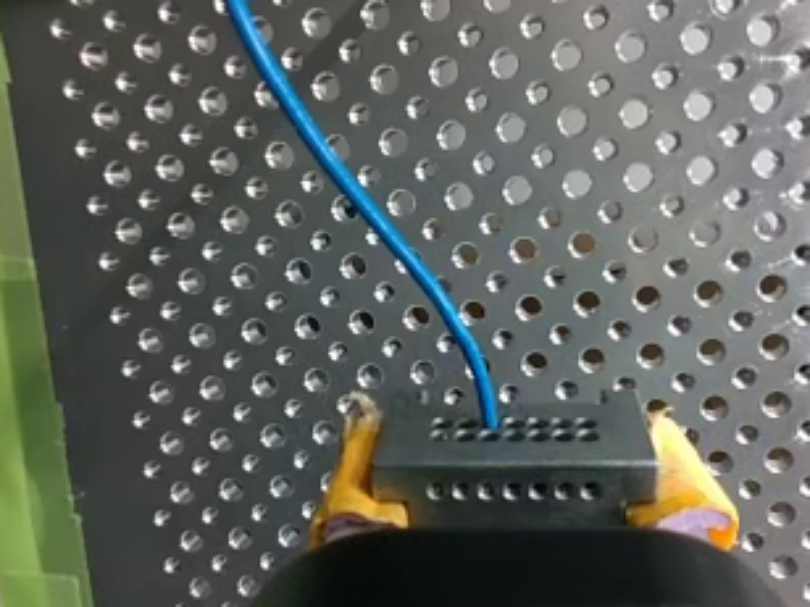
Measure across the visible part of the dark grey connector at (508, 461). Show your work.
True size ≈ 4.4 cm
Edge pixels: (374, 461), (653, 461)
Size in the image = 653 − 374 = 279 px
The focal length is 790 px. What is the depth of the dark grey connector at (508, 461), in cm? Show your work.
Distance from the camera = focal length × true size / size in the image = 790 × 4.4 / 279 = 12.5 cm
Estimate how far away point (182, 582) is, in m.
0.315
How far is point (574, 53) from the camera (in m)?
0.254
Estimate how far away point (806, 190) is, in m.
0.257
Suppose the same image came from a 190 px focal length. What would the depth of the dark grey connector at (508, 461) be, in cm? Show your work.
Distance from the camera = focal length × true size / size in the image = 190 × 4.4 / 279 = 3.0 cm
